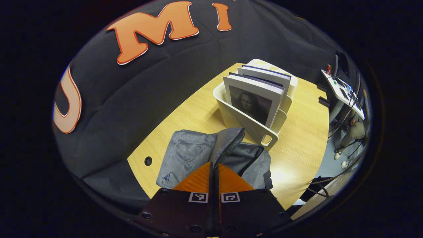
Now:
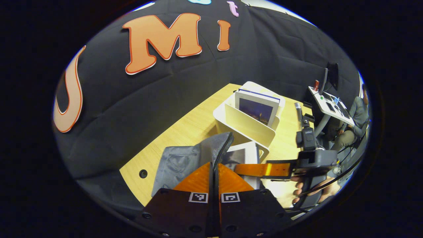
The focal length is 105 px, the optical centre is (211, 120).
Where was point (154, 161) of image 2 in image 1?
[159, 147]
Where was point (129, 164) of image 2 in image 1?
[135, 152]
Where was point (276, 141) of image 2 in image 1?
[287, 125]
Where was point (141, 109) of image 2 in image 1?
[141, 95]
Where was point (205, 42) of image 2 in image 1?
[201, 24]
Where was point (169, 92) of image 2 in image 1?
[167, 75]
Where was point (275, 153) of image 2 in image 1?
[285, 139]
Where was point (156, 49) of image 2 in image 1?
[146, 37]
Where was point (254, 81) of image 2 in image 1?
[264, 59]
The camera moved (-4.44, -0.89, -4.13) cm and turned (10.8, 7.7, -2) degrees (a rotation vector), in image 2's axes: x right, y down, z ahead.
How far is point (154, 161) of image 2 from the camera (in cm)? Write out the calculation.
In image 1: (159, 147)
Lens distortion: too large to triangulate
Depth ≈ 43.9 cm
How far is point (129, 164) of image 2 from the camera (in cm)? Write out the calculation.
In image 1: (135, 152)
Lens distortion: too large to triangulate
Depth ≈ 42.7 cm
